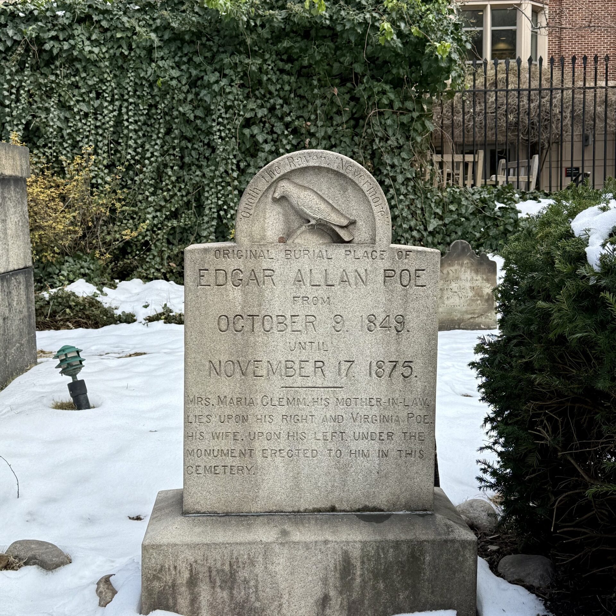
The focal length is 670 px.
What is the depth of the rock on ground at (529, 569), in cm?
309.4
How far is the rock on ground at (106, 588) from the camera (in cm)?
297.3
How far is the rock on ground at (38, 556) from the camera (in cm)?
323.6
